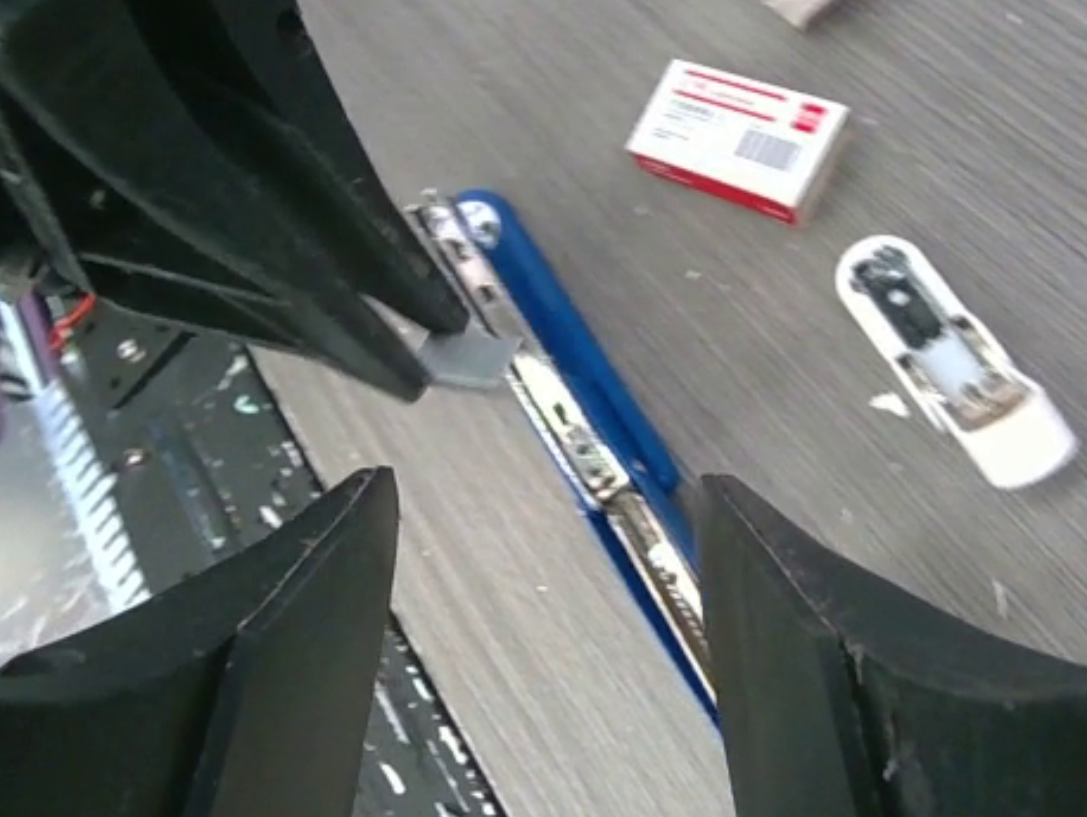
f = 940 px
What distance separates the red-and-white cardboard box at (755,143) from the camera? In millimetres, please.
313

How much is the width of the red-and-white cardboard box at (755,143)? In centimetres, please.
4.1

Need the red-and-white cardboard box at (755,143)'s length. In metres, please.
0.070

